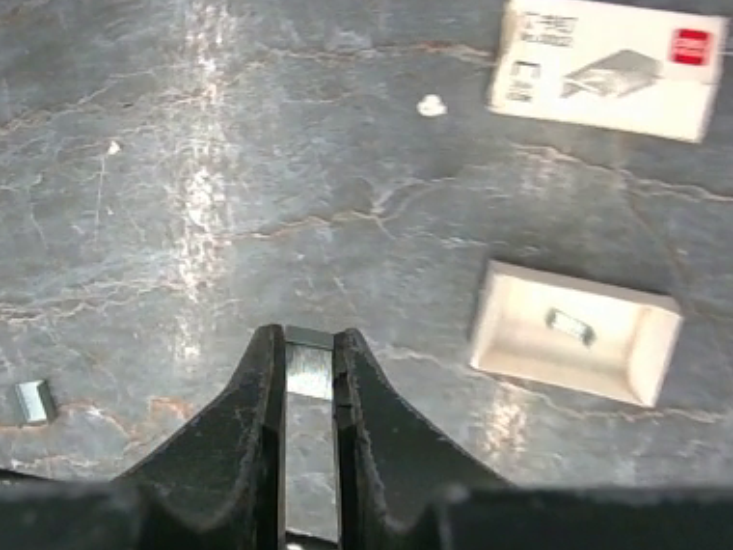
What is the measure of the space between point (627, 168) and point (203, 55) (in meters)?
0.127

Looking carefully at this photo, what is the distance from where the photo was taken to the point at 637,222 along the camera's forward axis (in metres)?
0.221

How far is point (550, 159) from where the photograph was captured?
0.218 m

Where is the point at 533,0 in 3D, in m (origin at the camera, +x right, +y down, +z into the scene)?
(0.042, -0.070, 0.193)

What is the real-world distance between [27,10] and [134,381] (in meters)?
0.123

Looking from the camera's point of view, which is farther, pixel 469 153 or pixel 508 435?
pixel 508 435

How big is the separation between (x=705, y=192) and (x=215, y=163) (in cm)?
14.2

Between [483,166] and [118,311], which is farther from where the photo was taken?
[118,311]

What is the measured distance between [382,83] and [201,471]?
0.519 ft

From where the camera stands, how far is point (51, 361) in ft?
0.837

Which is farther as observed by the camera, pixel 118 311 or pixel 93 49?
pixel 118 311

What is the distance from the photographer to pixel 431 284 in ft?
0.763

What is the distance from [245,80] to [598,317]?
124 mm

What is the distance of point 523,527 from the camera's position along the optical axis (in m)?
0.033

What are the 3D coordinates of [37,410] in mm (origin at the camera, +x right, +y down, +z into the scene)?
(-116, 48, 261)

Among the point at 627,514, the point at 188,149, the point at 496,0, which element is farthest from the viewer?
the point at 188,149

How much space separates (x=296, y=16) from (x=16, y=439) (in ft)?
0.585

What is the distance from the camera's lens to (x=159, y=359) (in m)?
0.250

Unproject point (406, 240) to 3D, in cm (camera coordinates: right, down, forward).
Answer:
(1.2, -1.1, 22.9)

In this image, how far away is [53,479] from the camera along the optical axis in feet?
0.883

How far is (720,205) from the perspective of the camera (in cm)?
21.7

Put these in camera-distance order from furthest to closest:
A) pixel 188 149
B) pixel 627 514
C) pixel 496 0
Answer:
1. pixel 188 149
2. pixel 496 0
3. pixel 627 514

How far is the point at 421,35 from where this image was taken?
0.696 ft
